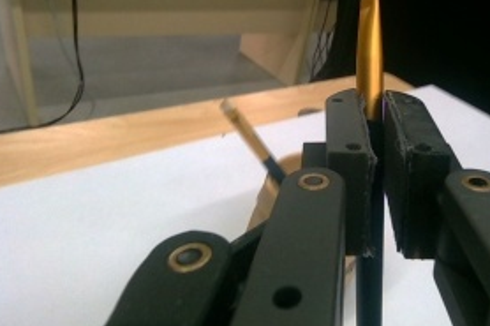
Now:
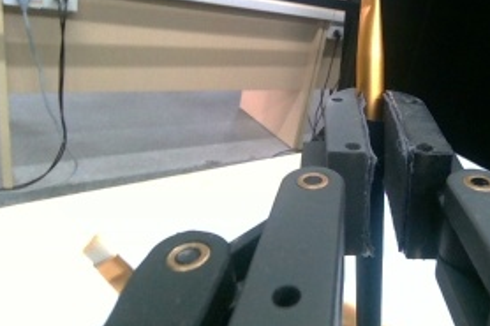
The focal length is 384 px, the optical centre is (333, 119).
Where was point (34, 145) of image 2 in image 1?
[50, 87]
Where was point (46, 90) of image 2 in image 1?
[61, 35]
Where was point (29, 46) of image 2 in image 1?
out of view
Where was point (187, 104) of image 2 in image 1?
[189, 48]
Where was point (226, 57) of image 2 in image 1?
[227, 1]
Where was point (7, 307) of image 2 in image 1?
[130, 168]
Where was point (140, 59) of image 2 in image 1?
[145, 3]
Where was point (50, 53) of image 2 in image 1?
out of view
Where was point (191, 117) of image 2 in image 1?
[194, 60]
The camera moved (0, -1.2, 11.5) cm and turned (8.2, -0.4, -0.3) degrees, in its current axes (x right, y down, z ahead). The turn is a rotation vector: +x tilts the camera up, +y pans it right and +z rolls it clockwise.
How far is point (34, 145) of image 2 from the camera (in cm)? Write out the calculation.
In image 1: (50, 87)
Lens distortion: small
Without the rotation = (50, 87) rotated by (-8.2, 0.4, 0.3) degrees = (55, 141)
Disparity in x = 55 − 34 = 21 px
Pixels from centre = 55 − 333 = -278 px
Depth = (focal length × move right − pixels from centre × move ahead) / disparity = (384 × 0 − (-278) × 11.5) / 21 = (0 − (-3197)) / 21 = 3197 / 21 = 152.2 cm
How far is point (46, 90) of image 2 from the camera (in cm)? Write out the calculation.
In image 1: (61, 35)
Lens distortion: small
Without the rotation = (61, 35) rotated by (-8.2, 0.4, 0.3) degrees = (71, 90)
Disparity in x = 71 − 46 = 25 px
Pixels from centre = 71 − 333 = -262 px
Depth = (focal length × move right − pixels from centre × move ahead) / disparity = (384 × 0 − (-262) × 11.5) / 25 = (0 − (-3013)) / 25 = 3013 / 25 = 120.5 cm
